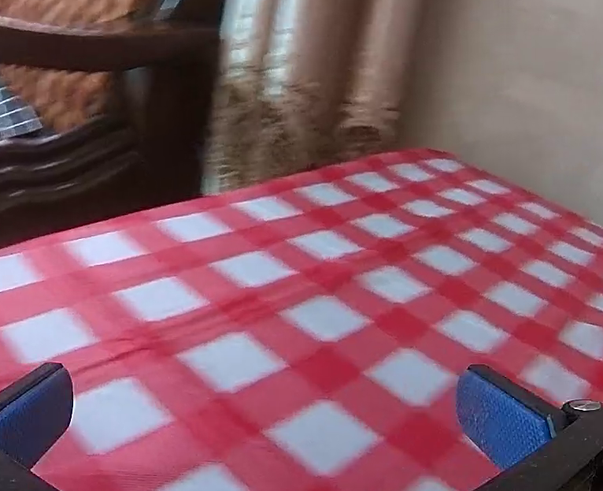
32 cm: is point (438, 143) farther than that from the camera?
Options: No | Yes
-> Yes
Tell me the depth offset from point (440, 406) to point (371, 307).
Options: 1.3 cm | 2.9 cm | 6.2 cm
-> 6.2 cm
Relative to the camera, is point (290, 253) nearer than point (549, 112)?
Options: Yes | No
-> Yes
